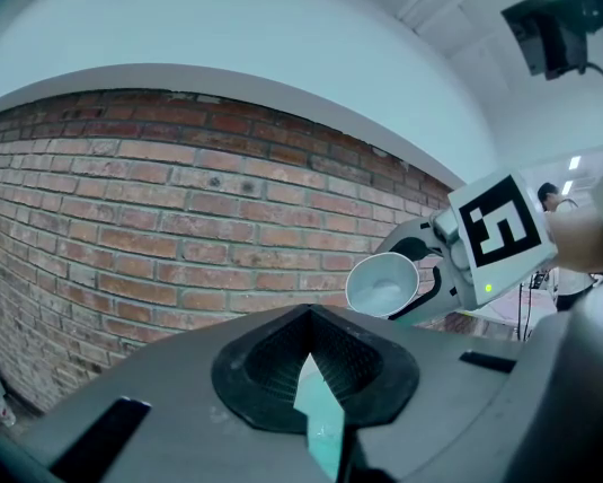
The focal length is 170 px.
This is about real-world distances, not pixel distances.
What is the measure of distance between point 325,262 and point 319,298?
0.340 feet

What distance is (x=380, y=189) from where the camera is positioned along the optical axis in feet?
1.783

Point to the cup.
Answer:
[380,283]

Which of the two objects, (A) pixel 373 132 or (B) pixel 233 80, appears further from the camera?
(A) pixel 373 132

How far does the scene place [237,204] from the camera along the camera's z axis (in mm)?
390

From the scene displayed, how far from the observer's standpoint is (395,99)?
0.403m

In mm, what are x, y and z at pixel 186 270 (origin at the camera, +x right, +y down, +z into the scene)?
(-266, 71, 353)

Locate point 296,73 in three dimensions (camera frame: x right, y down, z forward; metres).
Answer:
(-0.013, -0.389, 0.288)

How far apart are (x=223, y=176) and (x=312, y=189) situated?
23.7 cm

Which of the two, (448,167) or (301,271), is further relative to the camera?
(448,167)

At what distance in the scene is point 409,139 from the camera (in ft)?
1.369

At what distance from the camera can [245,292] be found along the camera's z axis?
1.317ft

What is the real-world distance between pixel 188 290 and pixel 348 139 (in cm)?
63.8

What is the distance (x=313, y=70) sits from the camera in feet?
0.992

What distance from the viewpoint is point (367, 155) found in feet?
1.714

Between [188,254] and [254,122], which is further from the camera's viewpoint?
[254,122]

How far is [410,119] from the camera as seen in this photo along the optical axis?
428mm

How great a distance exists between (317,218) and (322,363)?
39.2 cm
